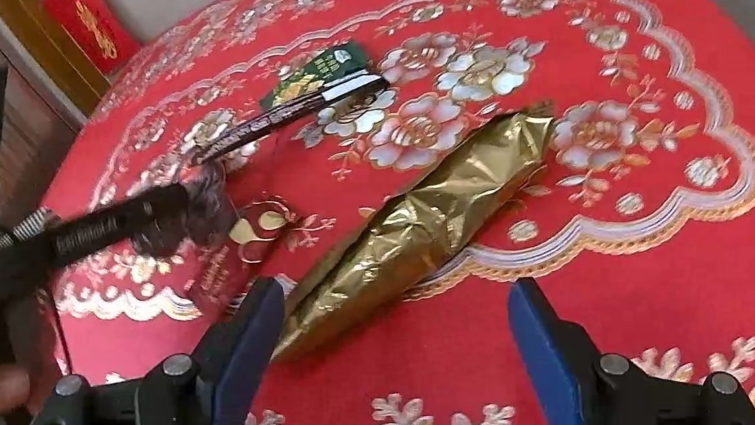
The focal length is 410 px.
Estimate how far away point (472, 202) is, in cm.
17.6
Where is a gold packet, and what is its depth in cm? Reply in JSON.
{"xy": [420, 225], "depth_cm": 17.3}
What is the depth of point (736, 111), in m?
0.160
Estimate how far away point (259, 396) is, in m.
0.171
